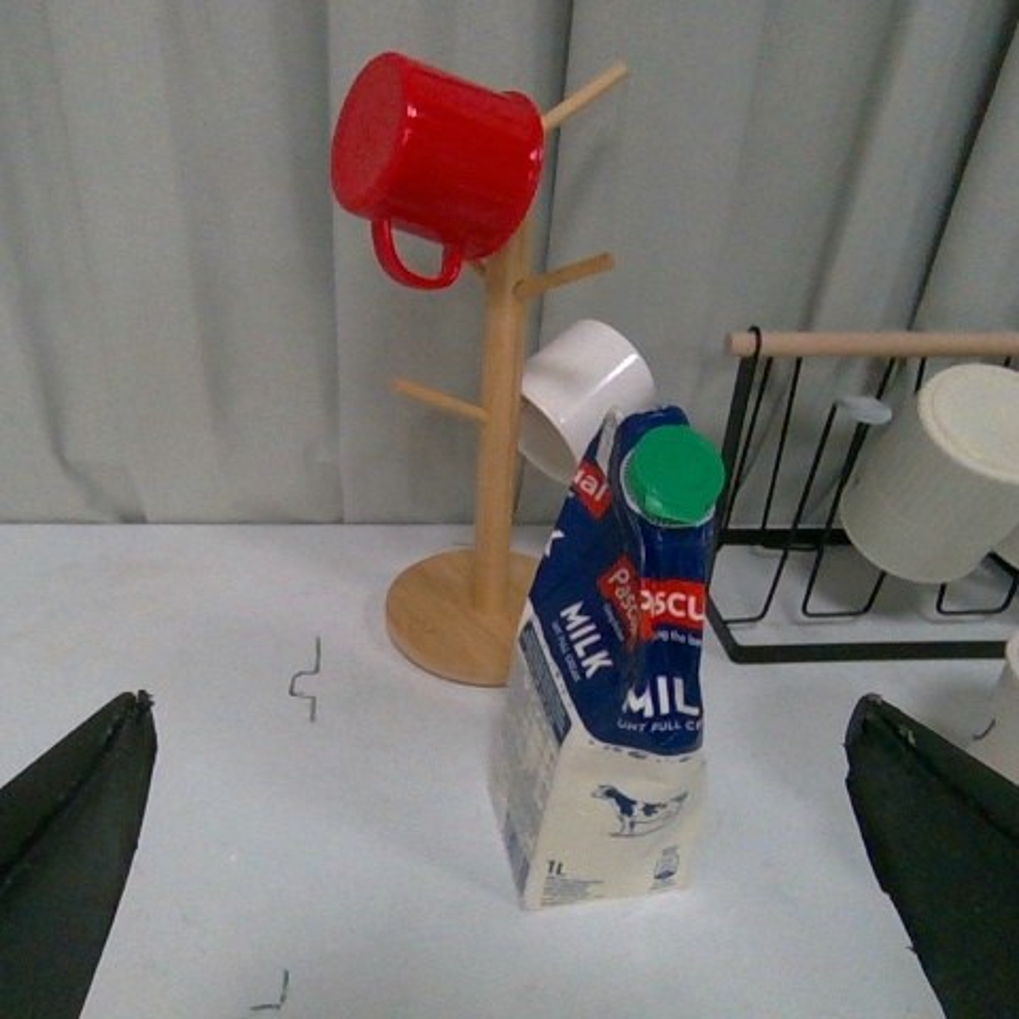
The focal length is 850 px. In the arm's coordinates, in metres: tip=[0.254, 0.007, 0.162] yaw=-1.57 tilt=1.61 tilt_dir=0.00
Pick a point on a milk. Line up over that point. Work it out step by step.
Milk: at (610, 671)
Spot straight below the gripper: below the picture
Error right in the picture ≈ 0.067 m
Error up in the picture ≈ 0.161 m
Picture right, in the arm's axes = (cos(yaw), sin(yaw)) = (cos(-1.57), sin(-1.57)) = (0.001, -1.000)
Picture up, in the arm's axes = (-sin(yaw), cos(yaw)) = (1.000, 0.001)
Move = error right * picture right + error up * picture up = 0.067 * (0.001, -1.000) + 0.161 * (1.000, 0.001) = (0.161, -0.067) m
Target = tip + move = (0.254, 0.007) + (0.161, -0.067) = (0.415, -0.060) m
Distance to move = sqrt(0.161^2 + (-0.067)^2) = 0.174 m
Lined up to begin with (within 0.02 m)? 0.174 >= 0.02, so no
